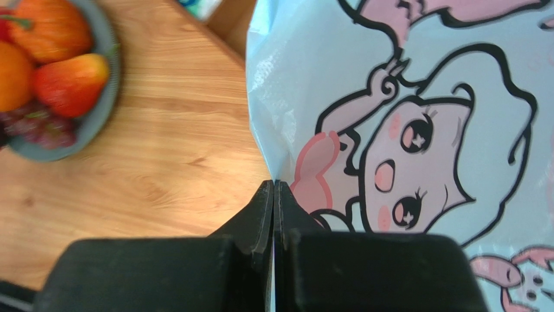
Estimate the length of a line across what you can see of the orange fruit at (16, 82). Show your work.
Real span: about 6.4 cm
Endpoints: (16, 47), (16, 108)
Span in pixels = 108 - 47 = 61 px
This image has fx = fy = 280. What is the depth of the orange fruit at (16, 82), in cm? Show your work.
Depth = focal length * real span / span in pixels = 280 * 6.4 / 61 = 29.4 cm
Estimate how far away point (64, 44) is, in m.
0.307
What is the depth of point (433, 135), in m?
0.255
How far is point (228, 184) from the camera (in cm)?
30.9
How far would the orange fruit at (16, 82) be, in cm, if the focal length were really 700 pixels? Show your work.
Depth = focal length * real span / span in pixels = 700 * 6.4 / 61 = 73.4 cm
